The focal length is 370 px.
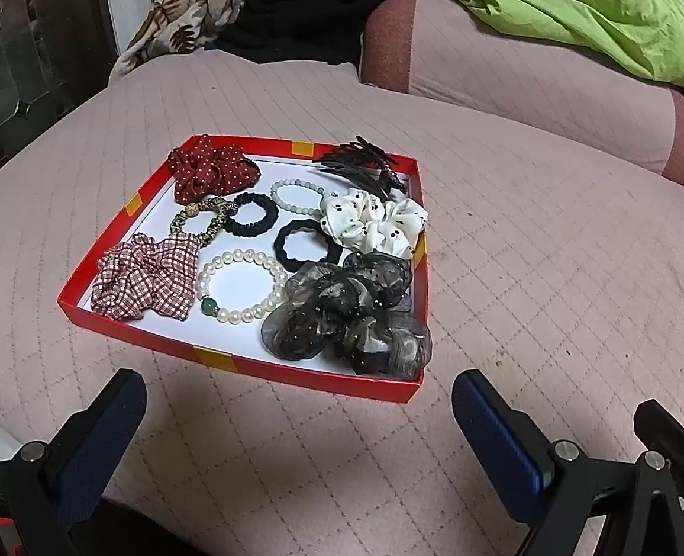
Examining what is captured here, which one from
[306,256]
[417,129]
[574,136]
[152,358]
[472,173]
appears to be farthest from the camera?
[574,136]

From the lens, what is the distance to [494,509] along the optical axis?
183 mm

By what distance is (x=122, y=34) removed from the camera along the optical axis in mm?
846

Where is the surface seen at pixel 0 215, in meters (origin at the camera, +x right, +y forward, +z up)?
(-0.457, 0.323, 0.083)

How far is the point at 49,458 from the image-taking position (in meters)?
0.054

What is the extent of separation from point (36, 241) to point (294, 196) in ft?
0.966

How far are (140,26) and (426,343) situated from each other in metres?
0.937

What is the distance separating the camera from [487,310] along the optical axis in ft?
0.945

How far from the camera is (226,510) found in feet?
0.576

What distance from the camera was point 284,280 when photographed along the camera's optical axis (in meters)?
0.277

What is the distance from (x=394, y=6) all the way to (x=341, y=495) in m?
0.771

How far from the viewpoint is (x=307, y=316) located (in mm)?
202

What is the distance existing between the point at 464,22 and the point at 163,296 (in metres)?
0.690

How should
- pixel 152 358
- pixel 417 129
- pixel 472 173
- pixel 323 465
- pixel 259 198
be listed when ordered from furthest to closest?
1. pixel 417 129
2. pixel 472 173
3. pixel 259 198
4. pixel 152 358
5. pixel 323 465

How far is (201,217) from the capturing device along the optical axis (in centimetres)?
32.1

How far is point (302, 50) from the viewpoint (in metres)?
0.648

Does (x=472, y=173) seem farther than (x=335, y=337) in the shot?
Yes

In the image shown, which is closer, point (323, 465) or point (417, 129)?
point (323, 465)

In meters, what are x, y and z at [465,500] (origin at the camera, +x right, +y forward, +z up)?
(0.081, 0.187, -0.137)

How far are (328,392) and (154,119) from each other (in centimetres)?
50.3

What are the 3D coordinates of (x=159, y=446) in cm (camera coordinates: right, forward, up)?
(-11.3, 19.2, -10.9)

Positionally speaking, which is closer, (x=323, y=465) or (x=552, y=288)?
(x=323, y=465)

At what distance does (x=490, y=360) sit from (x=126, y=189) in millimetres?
408
